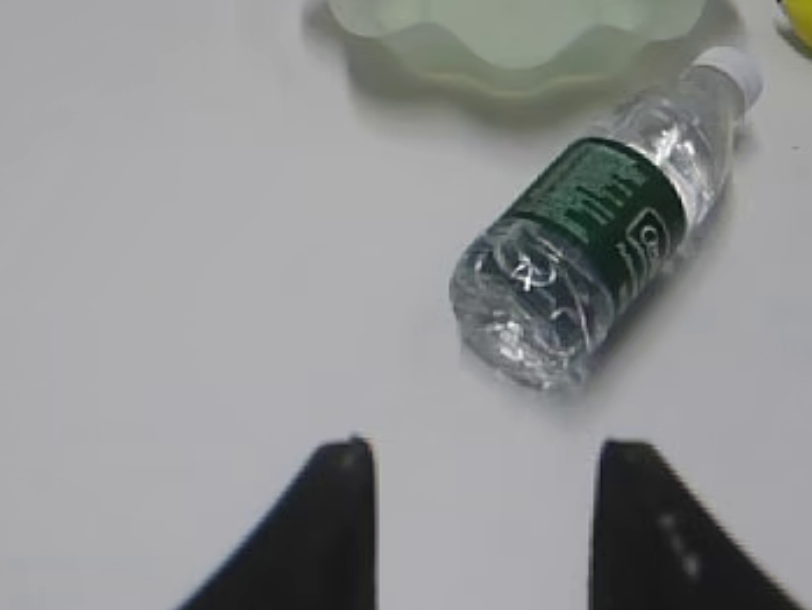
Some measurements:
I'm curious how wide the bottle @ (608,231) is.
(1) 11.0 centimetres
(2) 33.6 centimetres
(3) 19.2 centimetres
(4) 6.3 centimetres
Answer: (4) 6.3 centimetres
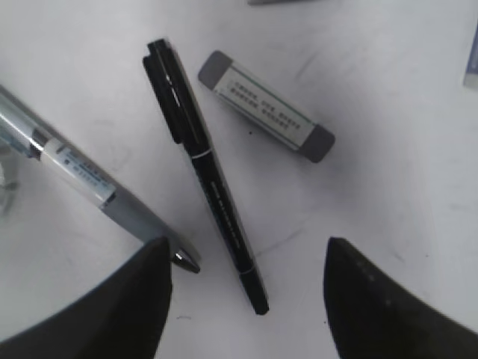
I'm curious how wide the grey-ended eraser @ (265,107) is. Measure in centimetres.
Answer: 1.5 centimetres
